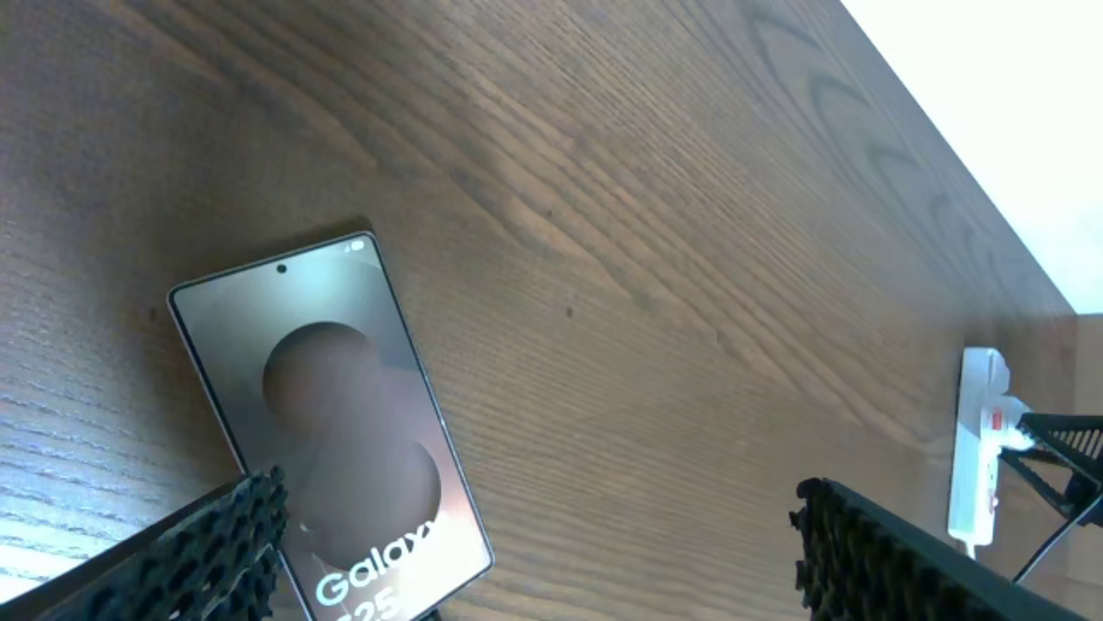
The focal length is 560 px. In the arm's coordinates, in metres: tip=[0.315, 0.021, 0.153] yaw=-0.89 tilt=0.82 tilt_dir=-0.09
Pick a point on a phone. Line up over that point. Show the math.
Phone: at (288, 321)
Going straight down, the gripper lands at: (319, 426)
Gap right in the image ~ -0.013 m
Gap up in the image ~ 0.039 m
Image right, in the arm's axes = (cos(yaw), sin(yaw)) = (cos(-0.89), sin(-0.89)) = (0.629, -0.777)
Image up, in the arm's axes = (-sin(yaw), cos(yaw)) = (0.777, 0.629)
Move = gap right * image right + gap up * image up = -0.013 * (0.629, -0.777) + 0.039 * (0.777, 0.629) = (0.022, 0.035) m
Target = tip + move = (0.315, 0.021) + (0.022, 0.035) = (0.337, 0.056) m
Distance to move = sqrt(0.022**2 + 0.035**2) = 0.041 m
Lined up to begin with (within 0.02 m)? 0.041 >= 0.02, so no
